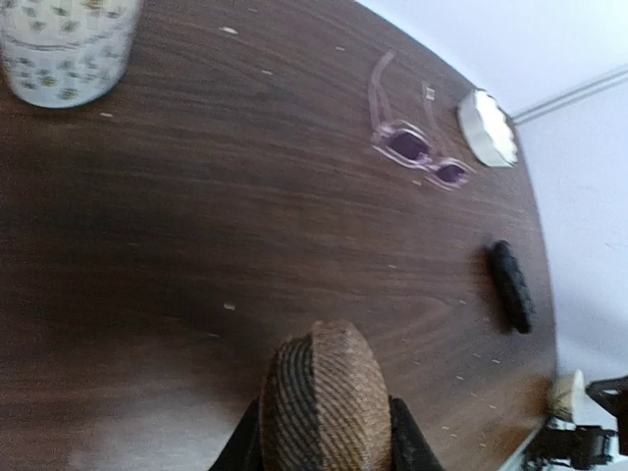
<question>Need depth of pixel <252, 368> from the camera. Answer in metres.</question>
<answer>0.204 m</answer>
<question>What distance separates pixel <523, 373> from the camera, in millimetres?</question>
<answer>456 mm</answer>
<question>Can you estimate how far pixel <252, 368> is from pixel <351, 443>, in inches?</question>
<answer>6.2 in</answer>
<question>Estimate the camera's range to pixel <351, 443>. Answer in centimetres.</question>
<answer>6.1 cm</answer>
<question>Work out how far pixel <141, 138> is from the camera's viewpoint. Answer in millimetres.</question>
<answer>189 mm</answer>
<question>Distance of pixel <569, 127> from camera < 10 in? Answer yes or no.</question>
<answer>no</answer>
